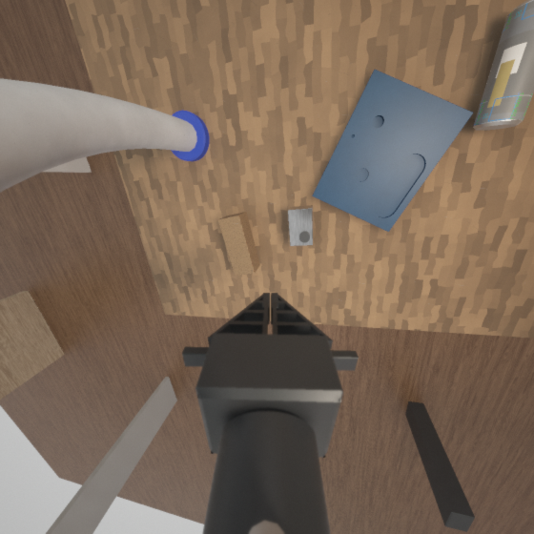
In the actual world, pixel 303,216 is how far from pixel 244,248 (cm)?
14
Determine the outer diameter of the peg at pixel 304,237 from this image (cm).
2
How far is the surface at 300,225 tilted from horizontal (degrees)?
0
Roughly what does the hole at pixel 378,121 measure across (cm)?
2
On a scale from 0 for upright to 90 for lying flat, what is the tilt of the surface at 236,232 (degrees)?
90
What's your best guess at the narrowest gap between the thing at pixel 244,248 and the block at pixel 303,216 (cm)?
9
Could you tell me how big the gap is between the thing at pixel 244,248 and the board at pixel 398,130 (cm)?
15
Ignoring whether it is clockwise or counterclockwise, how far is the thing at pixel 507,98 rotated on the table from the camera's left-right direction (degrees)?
89
